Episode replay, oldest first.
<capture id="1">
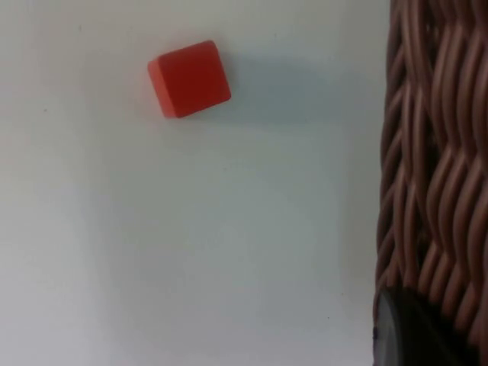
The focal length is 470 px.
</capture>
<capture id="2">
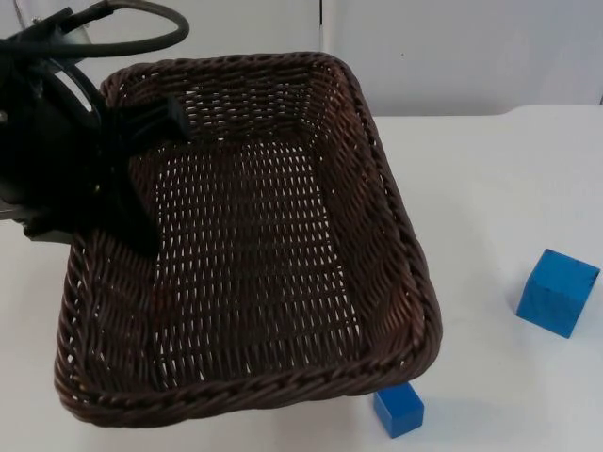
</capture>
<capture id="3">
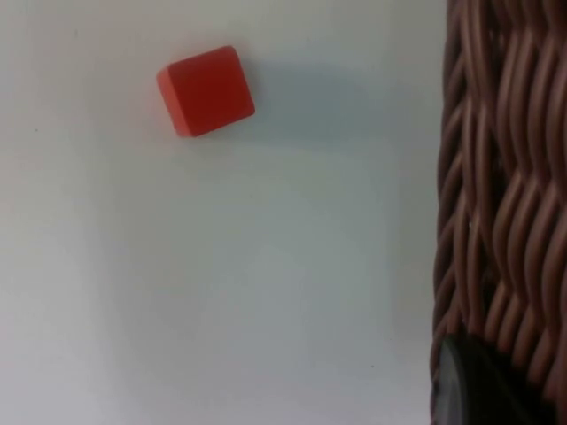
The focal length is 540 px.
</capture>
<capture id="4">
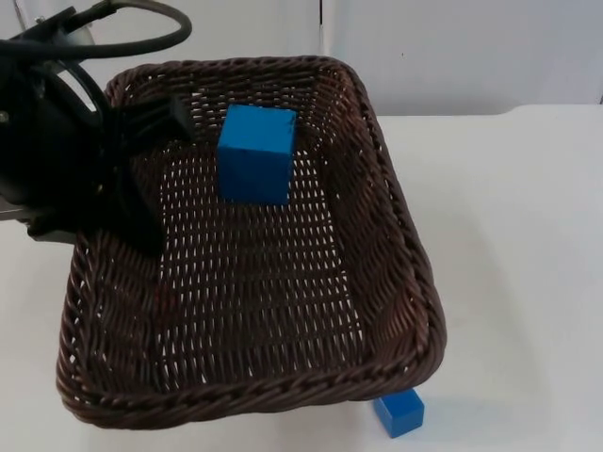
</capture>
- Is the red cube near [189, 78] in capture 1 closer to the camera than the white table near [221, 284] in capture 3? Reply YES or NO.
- YES.
